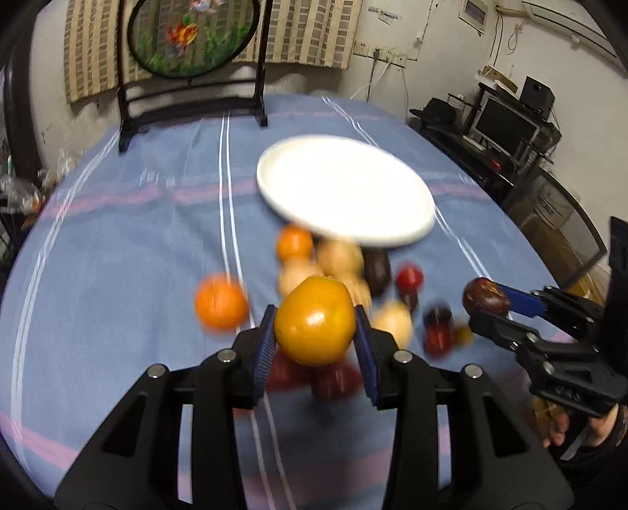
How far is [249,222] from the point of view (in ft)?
0.93

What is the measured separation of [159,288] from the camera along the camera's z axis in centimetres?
20.1

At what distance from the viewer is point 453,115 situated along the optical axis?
104.2 cm

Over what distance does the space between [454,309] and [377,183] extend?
22.9cm

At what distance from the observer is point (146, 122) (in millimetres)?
407

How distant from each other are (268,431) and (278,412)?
0.02 m

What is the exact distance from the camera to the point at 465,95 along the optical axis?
3.760 feet

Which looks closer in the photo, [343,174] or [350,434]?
[350,434]

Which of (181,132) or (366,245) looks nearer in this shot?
(366,245)

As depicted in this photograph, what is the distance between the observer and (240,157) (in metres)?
0.38

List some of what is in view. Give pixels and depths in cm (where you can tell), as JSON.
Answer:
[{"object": "pale plaster wall", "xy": [387, 17]}, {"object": "round yellow-orange fruit", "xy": [314, 320], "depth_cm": 9.5}]

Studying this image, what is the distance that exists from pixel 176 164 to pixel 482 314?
447 millimetres

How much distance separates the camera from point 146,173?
312 mm

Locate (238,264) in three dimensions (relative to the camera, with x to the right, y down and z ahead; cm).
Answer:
(-7.7, 1.6, 23.9)

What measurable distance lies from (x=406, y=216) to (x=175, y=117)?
1.771 ft

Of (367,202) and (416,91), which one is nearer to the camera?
(367,202)

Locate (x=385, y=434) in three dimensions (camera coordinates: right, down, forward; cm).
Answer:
(5.7, 14.7, 14.3)

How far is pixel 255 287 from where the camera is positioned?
222 mm
